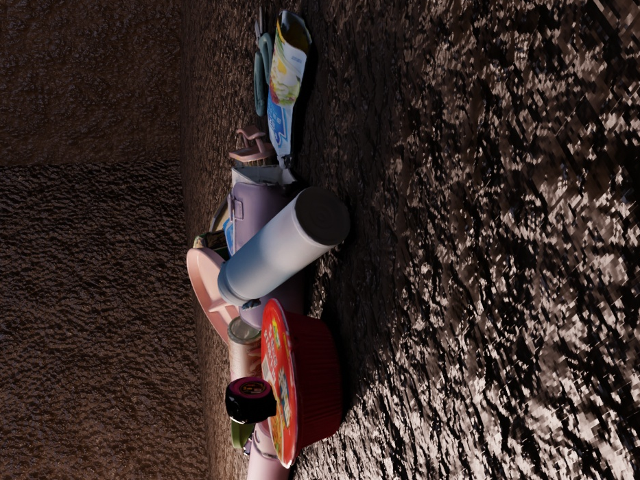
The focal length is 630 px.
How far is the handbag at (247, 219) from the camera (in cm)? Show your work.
Opposite edges: (250, 165), (259, 328)
True size across the view ≈ 22.2 cm
Apparent size = sqrt((259 - 250)^2 + (328 - 165)^2) = 163 px
Distance = focal length * true size / apparent size = 630 * 22.2 / 163 = 85.8 cm
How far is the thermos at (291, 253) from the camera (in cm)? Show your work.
Opposite edges: (226, 302), (340, 199)
True size across the view ≈ 17.1 cm
Apparent size = sqrt((340 - 226)^2 + (302 - 199)^2) = 154 px
Distance = focal length * true size / apparent size = 630 * 17.1 / 154 = 70.0 cm
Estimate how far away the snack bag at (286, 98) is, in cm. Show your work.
Opposite edges: (301, 17), (281, 166)
True size across the view ≈ 19.2 cm
Apparent size = sqrt((301 - 281)^2 + (166 - 17)^2) = 150 px
Distance = focal length * true size / apparent size = 630 * 19.2 / 150 = 80.6 cm
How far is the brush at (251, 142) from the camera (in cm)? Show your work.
Opposite edges: (228, 153), (275, 153)
True size across the view ≈ 7.3 cm
Apparent size = 275 - 228 = 47 px
Distance = focal length * true size / apparent size = 630 * 7.3 / 47 = 97.9 cm
